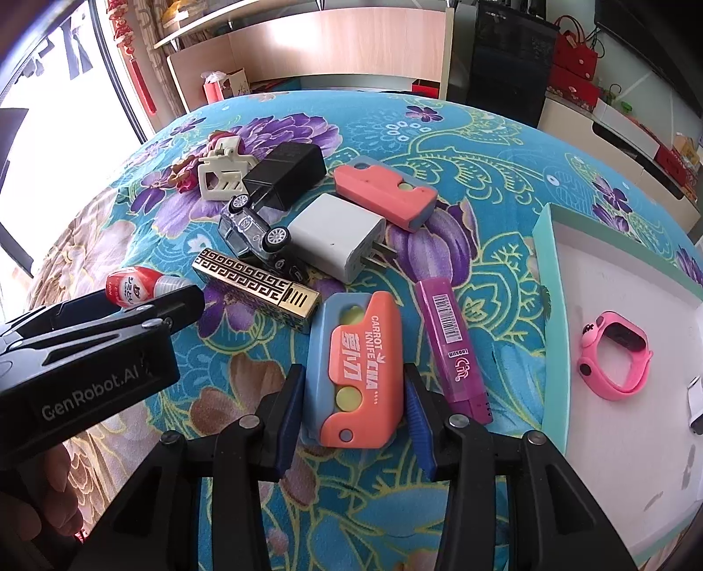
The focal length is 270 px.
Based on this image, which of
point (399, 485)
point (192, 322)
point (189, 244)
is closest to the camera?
point (399, 485)

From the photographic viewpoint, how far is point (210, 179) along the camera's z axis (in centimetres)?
19.2

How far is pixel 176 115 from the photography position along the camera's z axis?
95.1cm

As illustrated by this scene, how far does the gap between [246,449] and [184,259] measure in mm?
152

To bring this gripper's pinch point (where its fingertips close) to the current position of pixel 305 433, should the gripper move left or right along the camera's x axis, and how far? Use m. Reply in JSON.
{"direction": "left", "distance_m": 0.020}

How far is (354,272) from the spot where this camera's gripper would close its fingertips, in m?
0.055

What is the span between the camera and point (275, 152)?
0.593 ft

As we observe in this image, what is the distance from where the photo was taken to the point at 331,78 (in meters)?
1.185

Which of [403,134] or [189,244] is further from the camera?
[403,134]

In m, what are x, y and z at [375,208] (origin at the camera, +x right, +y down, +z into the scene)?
(0.016, -0.061, 0.168)

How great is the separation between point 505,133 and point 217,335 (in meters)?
0.336

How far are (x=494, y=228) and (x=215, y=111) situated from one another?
452 millimetres

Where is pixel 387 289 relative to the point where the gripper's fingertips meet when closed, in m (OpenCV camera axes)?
(0.020, -0.044, 0.019)

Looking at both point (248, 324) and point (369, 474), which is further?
point (248, 324)

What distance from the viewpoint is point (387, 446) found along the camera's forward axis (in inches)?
4.10

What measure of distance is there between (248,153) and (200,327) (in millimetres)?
195

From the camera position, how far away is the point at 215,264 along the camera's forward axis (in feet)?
0.444

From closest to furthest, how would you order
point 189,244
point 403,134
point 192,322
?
point 192,322, point 189,244, point 403,134

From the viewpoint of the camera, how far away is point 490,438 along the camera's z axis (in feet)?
0.217

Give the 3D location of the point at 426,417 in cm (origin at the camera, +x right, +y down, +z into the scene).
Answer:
(2.5, 3.8, 8.0)

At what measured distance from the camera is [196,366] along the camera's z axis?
12.5 cm

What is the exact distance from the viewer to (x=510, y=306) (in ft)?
0.443

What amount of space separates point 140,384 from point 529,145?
366 mm

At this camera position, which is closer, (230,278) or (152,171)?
(230,278)

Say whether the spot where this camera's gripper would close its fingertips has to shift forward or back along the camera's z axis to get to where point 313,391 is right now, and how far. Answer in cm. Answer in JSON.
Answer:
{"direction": "back", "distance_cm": 2.6}

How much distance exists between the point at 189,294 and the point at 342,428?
0.314ft

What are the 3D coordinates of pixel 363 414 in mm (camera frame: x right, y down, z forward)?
(5, 43, 97)
